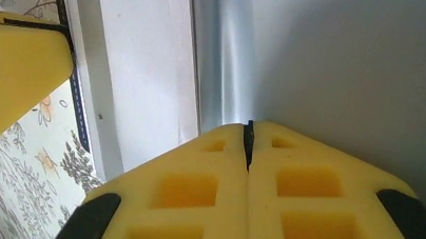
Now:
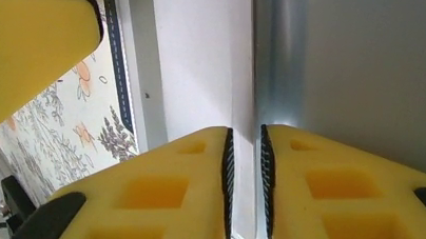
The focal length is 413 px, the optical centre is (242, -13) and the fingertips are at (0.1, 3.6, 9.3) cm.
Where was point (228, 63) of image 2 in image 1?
[177, 82]
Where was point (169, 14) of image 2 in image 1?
[118, 36]
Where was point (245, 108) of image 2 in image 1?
[191, 126]
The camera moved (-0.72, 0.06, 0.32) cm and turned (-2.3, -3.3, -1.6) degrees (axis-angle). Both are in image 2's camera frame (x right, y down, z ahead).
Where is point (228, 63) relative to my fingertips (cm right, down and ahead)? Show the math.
Match in image 1: (177, 82)
Lens distortion: small
With the camera's turn undone = (177, 82) rotated by (2.3, 3.3, 1.6) degrees = (199, 63)
Parallax in x = 199 − 228 = -29 px
Pixels from centre = 199 − 242 = -43 px
Depth = (focal length × move right − pixels from centre × move ahead) / parallax = (413 × (-0.72) − (-43) × 0.32) / (-29) = (-297.36 − (-13.76)) / (-29) = -283.6 / (-29) = 9.8 cm
Right of the camera = (x − centre x) × depth / focal length = (228 − 242) × 9.8 / 413 = -0.3 cm
Down from the camera = (y − centre y) × depth / focal length = (63 − (-13)) × 9.8 / 413 = 1.8 cm
Offset = (right, down, depth) − fingertips = (-0.3, 1.8, 9.8) − (0.1, 3.6, 9.3) = (-0.4, -1.8, 0.5) cm
Would closing now pinch that exact spot? maybe
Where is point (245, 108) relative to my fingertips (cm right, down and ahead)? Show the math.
Match in image 1: (191, 126)
Lens distortion: small
With the camera's turn undone = (191, 126) rotated by (2.3, 3.3, 1.6) degrees = (212, 106)
Parallax in x = 212 − 245 = -33 px
Pixels from centre = 212 − 242 = -30 px
Depth = (focal length × move right − pixels from centre × move ahead) / parallax = (413 × (-0.72) − (-30) × 0.32) / (-33) = (-297.36 − (-9.6)) / (-33) = -287.76 / (-33) = 8.7 cm
Right of the camera = (x − centre x) × depth / focal length = (245 − 242) × 8.7 / 413 = 0.1 cm
Down from the camera = (y − centre y) × depth / focal length = (108 − (-13)) × 8.7 / 413 = 2.5 cm
Offset = (right, down, depth) − fingertips = (0.1, 2.5, 8.7) − (0.1, 3.6, 9.3) = (0.0, -1.1, -0.6) cm
Would closing now pinch that exact spot? maybe
